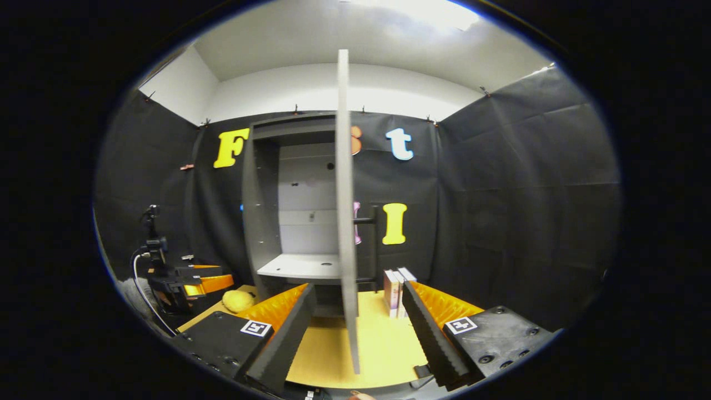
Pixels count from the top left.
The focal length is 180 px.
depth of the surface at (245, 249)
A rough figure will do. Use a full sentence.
From the lens, the surface at (245, 249) is about 91 cm away.
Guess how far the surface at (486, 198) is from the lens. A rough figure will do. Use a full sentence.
From where the picture was taken, the surface at (486, 198) is about 76 cm away.
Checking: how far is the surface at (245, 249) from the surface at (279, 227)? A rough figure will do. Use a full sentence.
The estimated distance from the surface at (279, 227) to the surface at (245, 249) is 37 cm.
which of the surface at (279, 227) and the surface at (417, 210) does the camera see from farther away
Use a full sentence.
For the surface at (279, 227) versus the surface at (417, 210), the deeper object is the surface at (417, 210).
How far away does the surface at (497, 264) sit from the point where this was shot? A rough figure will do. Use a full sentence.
The surface at (497, 264) is at a depth of 63 cm.
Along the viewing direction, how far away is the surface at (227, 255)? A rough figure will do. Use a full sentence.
In this image, the depth of the surface at (227, 255) is roughly 88 cm.
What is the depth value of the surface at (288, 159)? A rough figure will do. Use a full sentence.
The photo places the surface at (288, 159) at a depth of 84 cm.
